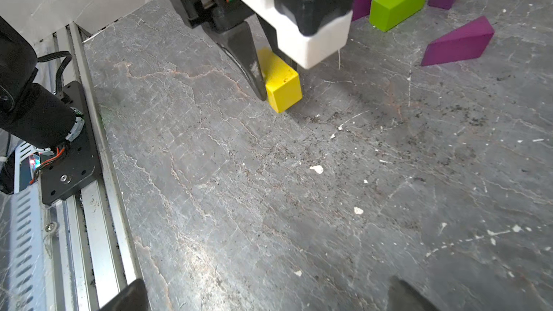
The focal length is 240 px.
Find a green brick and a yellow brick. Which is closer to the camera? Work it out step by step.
Green brick: at (399, 2), depth ≈ 28.6 cm
Yellow brick: at (281, 77), depth ≈ 22.1 cm
Comparison: 22.1 < 28.6
Closer to the camera: yellow brick
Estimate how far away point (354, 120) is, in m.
0.26
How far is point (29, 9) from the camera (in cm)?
47.3
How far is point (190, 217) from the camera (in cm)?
24.5
